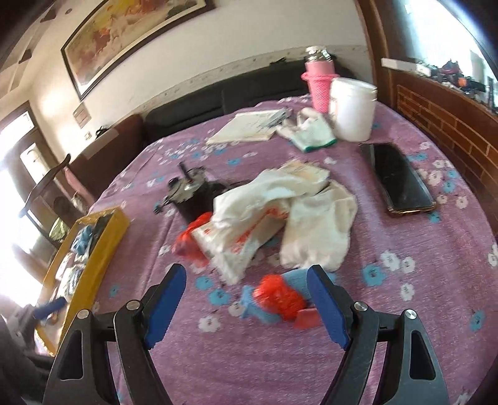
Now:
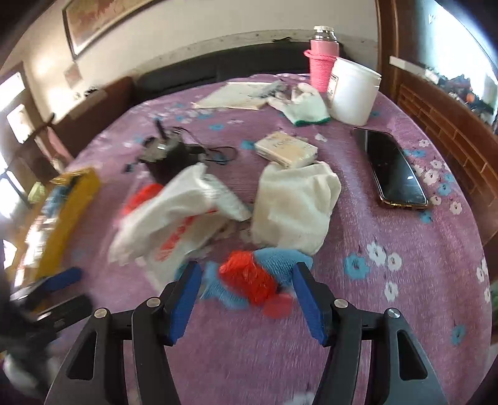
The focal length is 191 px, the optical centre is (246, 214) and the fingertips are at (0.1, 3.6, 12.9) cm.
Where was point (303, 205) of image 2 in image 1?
[325, 228]
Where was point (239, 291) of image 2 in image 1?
[273, 310]
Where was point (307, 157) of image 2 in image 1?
[321, 181]
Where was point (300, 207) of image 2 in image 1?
[322, 229]
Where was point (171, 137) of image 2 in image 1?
[195, 177]
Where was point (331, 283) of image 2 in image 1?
[352, 293]
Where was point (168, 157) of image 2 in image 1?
[194, 196]
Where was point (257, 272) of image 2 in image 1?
[288, 292]
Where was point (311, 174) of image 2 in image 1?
[329, 198]
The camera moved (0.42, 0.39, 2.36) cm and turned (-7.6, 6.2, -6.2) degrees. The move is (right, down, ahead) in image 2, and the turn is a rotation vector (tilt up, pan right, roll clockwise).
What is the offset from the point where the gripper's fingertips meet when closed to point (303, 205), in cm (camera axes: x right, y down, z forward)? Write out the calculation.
In image 1: (325, 228)
Lens distortion: small
With the camera's turn undone = (325, 228) rotated by (7.6, -6.2, 6.2) degrees = (301, 210)
Shift in y = 210 - 205 = 5 px, too small to triangulate
Estimated depth ~ 15.2 cm
Right of the camera ~ 4.7 cm
Down from the camera ~ -0.7 cm
Offset = (right, down, depth) - fingertips = (4.7, -0.7, 15.2) - (0.1, 3.6, 12.9) = (4.6, -4.3, 2.3) cm
Would the fingertips close on that exact spot? no
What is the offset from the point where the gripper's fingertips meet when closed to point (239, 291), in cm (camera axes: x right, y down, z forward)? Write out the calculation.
In image 1: (273, 310)
Lens distortion: too large to triangulate
Estimated depth ~ 11.8 cm
Right of the camera ~ -0.4 cm
Down from the camera ~ 5.0 cm
Offset = (right, down, depth) - fingertips = (-0.4, 5.0, 11.8) - (0.1, 3.6, 12.9) = (-0.5, 1.4, -1.1) cm
Would the fingertips close on that exact spot? maybe
